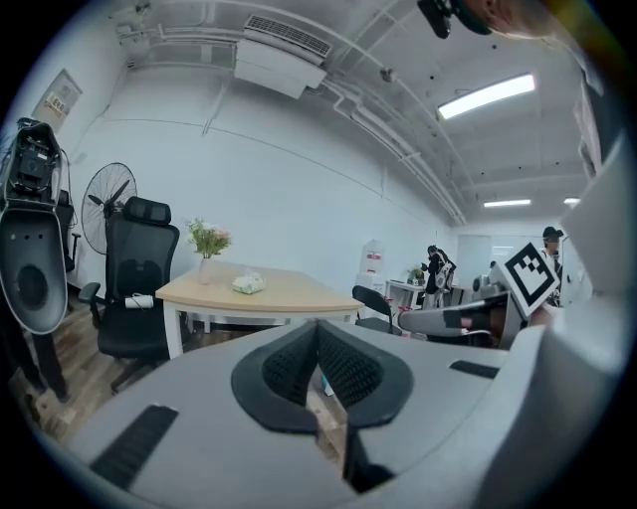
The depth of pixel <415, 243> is 3.02 m.
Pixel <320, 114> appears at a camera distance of 1.80 m.
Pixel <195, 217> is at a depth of 1.22 m.
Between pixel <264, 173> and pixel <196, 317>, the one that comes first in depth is pixel <196, 317>.
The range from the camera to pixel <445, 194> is 2.75 m.
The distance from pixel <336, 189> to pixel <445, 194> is 2.86 m.
